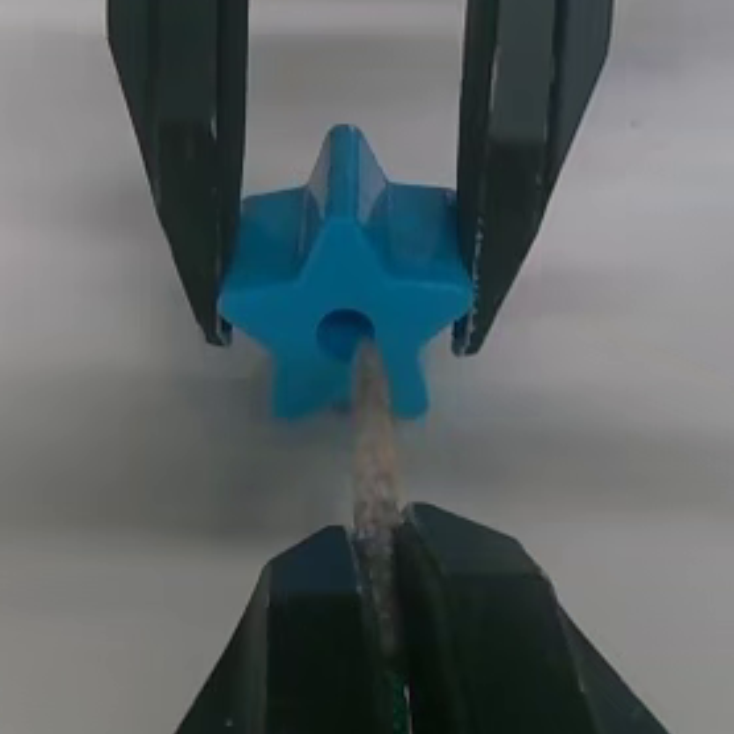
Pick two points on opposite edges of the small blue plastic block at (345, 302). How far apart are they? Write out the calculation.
True size ≈ 3.7 cm
Endpoints: (345, 128), (345, 402)
Size in the image = 402 - 128 = 274 px
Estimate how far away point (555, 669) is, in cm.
7.0
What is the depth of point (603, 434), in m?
0.143
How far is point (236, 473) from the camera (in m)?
0.138
